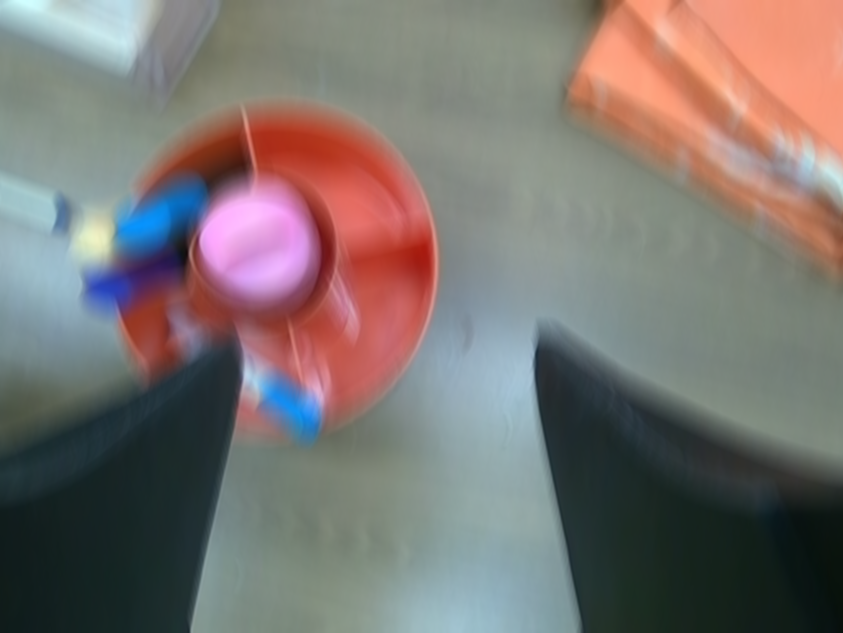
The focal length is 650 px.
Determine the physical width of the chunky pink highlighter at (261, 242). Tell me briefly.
About 4.7 cm.

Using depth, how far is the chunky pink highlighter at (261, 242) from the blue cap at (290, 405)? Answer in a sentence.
I get 7.8 cm.

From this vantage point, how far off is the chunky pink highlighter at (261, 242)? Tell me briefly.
About 23.2 cm from the camera.

